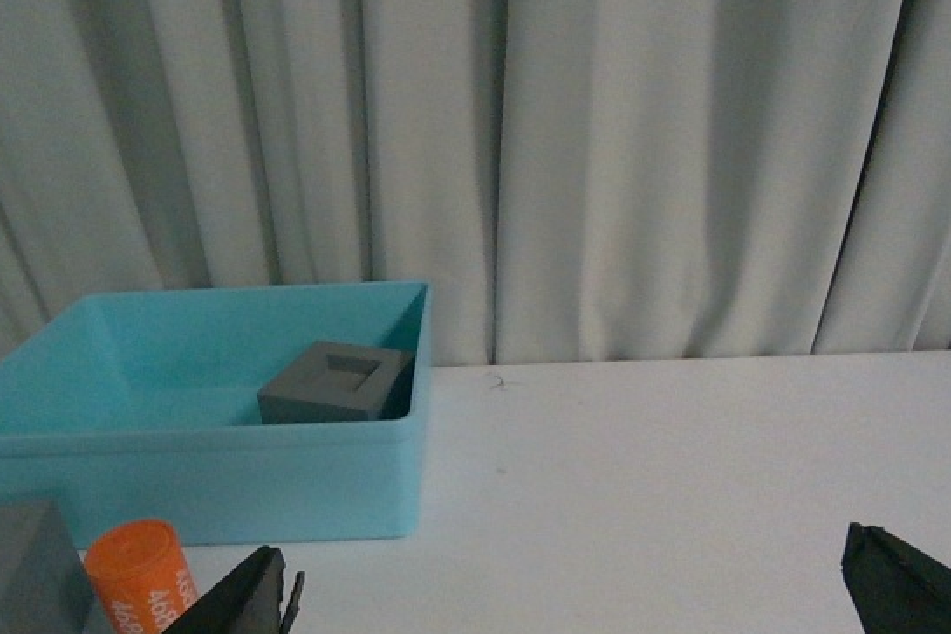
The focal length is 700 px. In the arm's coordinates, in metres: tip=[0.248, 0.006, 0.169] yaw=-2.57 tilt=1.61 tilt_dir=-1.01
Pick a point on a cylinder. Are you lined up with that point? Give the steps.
Cylinder: at (140, 580)
Spot straight below the gripper: below the picture
Error right in the picture ≈ -0.187 m
Error up in the picture ≈ 0.192 m
Picture right, in the arm's axes = (cos(yaw), sin(yaw)) = (cos(-2.57), sin(-2.57)) = (-0.841, -0.541)
Picture up, in the arm's axes = (-sin(yaw), cos(yaw)) = (0.541, -0.841)
Move = error right × picture right + error up × picture up = -0.187 × (-0.841, -0.541) + 0.192 × (0.541, -0.841) = (0.261, -0.060) m
New position = tip + move = (0.248, 0.006) + (0.261, -0.060) = (0.509, -0.054) m
Distance to move = √(0.261² + (-0.060)²) = 0.268 m
Lined up (within 0.02 m)? 0.268 ≥ 0.02, so no
